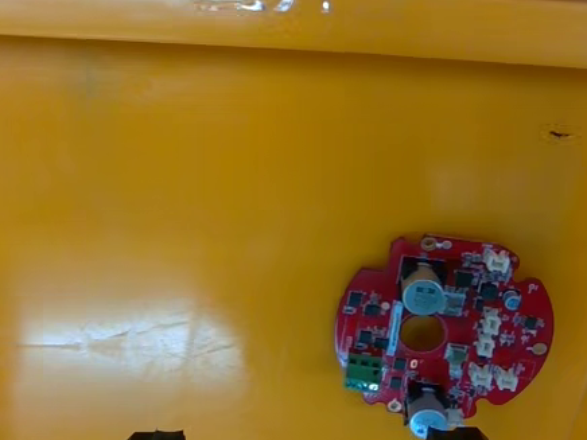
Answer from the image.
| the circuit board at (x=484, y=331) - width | 90 millimeters |
